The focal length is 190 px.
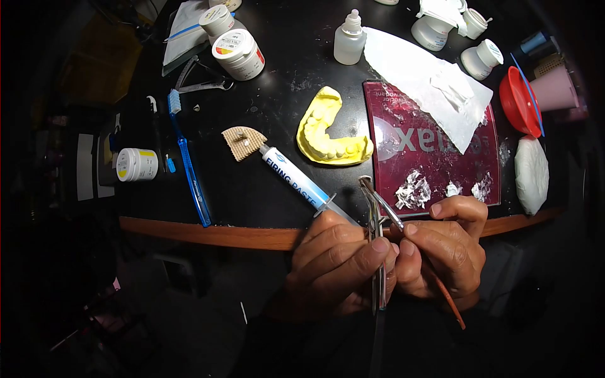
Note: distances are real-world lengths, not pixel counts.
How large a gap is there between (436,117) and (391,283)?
17.2cm

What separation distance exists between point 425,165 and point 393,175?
0.040 metres

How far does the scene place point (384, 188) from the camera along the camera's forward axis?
0.177m

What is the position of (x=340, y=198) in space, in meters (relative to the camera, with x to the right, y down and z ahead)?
(0.037, 0.003, 0.191)

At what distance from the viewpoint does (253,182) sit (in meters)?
0.197

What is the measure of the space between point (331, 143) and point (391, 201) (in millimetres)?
82

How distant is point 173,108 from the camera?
0.618 feet

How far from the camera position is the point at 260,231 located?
20.1 cm

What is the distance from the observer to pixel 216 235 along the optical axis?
0.206 m

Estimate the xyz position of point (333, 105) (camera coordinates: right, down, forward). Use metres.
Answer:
(0.030, -0.088, 0.174)

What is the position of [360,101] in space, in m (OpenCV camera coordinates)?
(0.060, -0.098, 0.180)

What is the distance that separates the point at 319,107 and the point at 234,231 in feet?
0.519

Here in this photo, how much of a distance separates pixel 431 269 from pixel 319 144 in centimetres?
14.9

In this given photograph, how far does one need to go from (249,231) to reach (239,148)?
88mm

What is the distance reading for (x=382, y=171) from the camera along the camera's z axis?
0.175 m

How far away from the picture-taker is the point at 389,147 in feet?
0.564

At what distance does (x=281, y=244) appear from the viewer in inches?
7.84

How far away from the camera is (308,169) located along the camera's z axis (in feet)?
0.632
